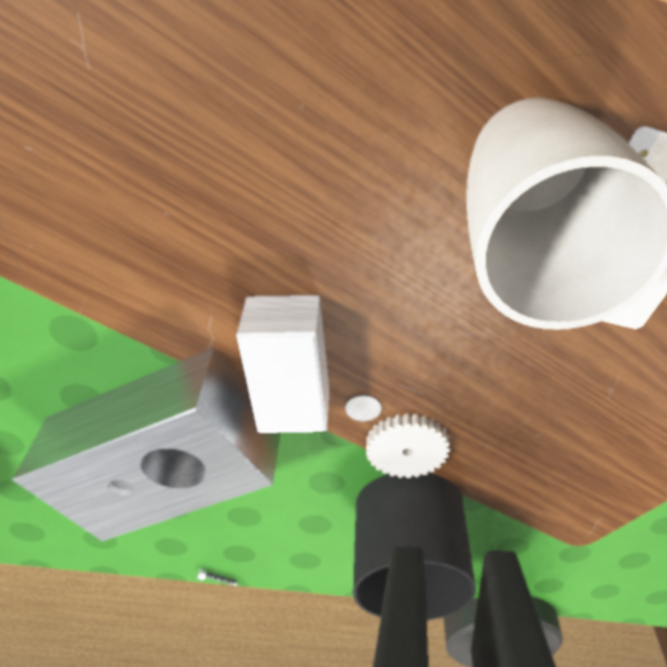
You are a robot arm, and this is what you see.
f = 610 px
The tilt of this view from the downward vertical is 40 degrees.
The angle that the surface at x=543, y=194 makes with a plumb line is 90 degrees.
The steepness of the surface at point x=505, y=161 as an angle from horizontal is 88 degrees.
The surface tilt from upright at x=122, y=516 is 90 degrees.
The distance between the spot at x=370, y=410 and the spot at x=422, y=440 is 1.3 inches.
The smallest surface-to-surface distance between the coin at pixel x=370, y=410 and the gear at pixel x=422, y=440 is 0.2 inches.
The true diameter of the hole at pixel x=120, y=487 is 0.5 inches.
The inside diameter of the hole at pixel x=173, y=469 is 1.2 inches.
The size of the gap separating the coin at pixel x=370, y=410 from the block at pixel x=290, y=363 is 0.5 inches.
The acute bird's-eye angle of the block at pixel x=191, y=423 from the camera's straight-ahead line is 58 degrees.
